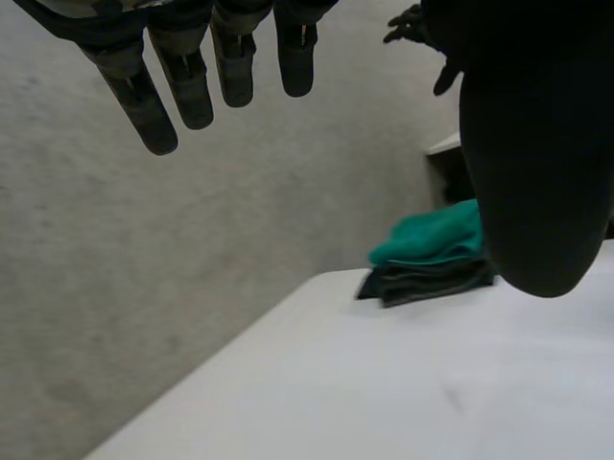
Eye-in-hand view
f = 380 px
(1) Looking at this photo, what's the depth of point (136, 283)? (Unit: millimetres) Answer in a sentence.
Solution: Point (136, 283) has a depth from the camera of 677 mm.
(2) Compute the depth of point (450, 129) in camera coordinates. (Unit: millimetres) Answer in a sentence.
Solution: Measured from the camera, point (450, 129) is 2043 mm away.
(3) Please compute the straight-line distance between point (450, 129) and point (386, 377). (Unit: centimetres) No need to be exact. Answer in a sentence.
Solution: distance from point (450, 129) to point (386, 377) is roughly 185 cm
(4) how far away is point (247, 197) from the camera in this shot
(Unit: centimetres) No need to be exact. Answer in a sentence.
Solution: From the viewpoint of this photo, point (247, 197) is 90 cm away.
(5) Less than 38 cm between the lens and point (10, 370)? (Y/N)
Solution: N
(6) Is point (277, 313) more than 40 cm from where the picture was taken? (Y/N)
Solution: Y
